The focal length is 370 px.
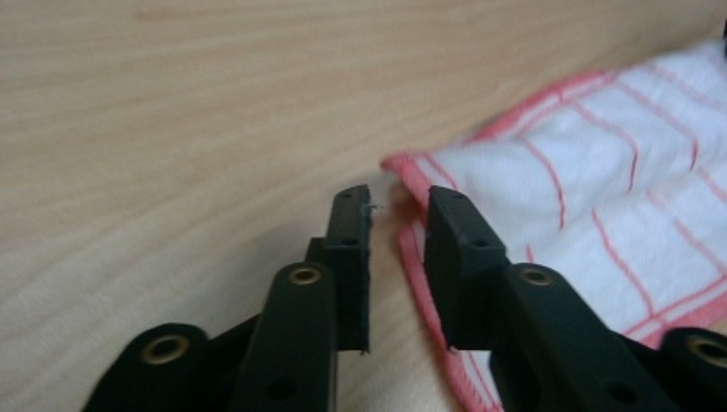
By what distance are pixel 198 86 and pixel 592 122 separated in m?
0.174

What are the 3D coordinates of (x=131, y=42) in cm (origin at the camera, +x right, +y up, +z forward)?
(-9.9, 7.0, 15.7)

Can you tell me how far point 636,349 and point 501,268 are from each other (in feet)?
0.080

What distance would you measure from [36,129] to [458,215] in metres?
0.145

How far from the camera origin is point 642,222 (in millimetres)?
172

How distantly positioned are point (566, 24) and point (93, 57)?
0.907ft

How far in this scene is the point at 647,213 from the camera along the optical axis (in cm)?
17.6

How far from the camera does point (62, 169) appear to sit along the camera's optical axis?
0.123 meters

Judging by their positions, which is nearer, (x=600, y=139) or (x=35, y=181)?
(x=35, y=181)

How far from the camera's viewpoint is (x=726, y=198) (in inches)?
7.67

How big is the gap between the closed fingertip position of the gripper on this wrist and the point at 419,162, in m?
0.023

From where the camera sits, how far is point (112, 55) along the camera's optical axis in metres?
0.151

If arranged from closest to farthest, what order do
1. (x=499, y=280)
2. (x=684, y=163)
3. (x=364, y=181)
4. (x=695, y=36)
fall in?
(x=499, y=280)
(x=364, y=181)
(x=684, y=163)
(x=695, y=36)

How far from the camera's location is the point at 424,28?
211 mm

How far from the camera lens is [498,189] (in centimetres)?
11.9

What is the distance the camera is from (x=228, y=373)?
0.202 feet

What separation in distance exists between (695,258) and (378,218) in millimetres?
152

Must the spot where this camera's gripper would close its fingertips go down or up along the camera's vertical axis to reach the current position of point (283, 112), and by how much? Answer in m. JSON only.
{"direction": "up", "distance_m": 0.047}

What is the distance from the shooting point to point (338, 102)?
6.59 inches

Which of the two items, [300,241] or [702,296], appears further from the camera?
[702,296]

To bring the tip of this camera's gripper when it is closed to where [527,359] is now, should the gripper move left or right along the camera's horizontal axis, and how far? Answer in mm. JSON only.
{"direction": "right", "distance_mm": 17}

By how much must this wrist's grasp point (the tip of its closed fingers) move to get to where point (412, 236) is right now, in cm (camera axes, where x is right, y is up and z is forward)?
(0.9, -0.4, 2.6)

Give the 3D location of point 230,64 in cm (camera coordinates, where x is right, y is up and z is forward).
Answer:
(-5.9, 6.3, 16.4)

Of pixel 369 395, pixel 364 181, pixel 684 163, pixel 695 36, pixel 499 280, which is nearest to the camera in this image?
pixel 499 280

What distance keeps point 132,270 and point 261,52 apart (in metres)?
0.110

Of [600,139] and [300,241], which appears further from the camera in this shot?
[600,139]

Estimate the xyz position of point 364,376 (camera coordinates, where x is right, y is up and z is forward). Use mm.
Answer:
(0, -52, 114)
